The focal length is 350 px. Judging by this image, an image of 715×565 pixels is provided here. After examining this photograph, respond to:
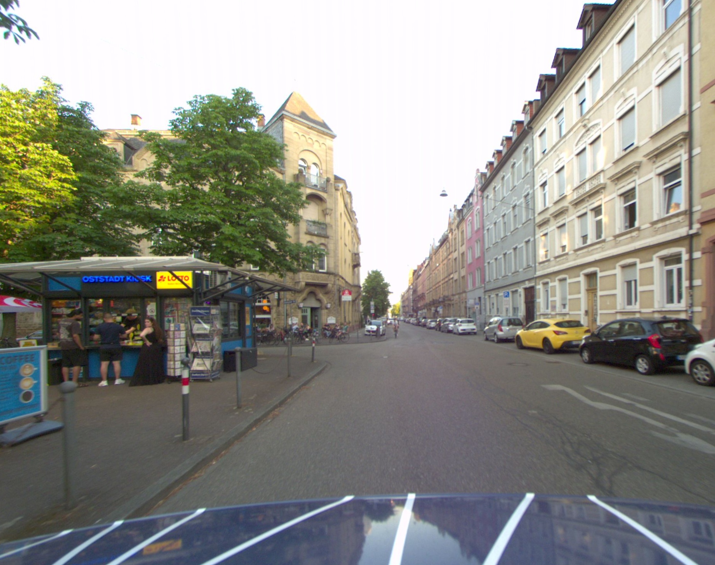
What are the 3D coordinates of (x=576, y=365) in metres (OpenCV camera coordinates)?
(7.37, 2.74, 10.55)

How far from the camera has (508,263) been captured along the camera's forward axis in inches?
1183

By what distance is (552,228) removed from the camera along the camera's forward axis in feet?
71.0

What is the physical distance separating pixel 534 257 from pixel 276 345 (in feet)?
62.5

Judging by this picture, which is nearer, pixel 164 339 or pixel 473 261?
pixel 164 339

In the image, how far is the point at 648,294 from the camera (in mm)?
12919

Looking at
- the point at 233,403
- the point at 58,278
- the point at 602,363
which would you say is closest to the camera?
the point at 233,403

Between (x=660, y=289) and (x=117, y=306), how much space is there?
18968mm

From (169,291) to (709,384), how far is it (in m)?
12.3

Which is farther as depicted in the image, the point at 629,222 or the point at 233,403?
the point at 629,222

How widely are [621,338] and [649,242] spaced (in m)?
7.29

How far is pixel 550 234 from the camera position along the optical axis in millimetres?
22002

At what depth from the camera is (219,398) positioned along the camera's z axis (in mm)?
7685

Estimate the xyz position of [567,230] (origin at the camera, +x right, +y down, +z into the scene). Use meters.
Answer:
(12.66, -3.17, 19.76)

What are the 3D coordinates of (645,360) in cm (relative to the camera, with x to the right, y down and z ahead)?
(735, 195, 776)

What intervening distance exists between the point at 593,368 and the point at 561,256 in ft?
40.6

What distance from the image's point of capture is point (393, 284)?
69.4 meters

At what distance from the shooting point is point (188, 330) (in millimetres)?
8863

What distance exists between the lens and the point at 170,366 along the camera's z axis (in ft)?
28.5

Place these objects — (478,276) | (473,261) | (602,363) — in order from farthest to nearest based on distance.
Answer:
(473,261), (478,276), (602,363)

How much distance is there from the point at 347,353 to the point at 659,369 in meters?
12.6

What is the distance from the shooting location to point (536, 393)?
22.4 ft

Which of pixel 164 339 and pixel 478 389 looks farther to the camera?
pixel 164 339
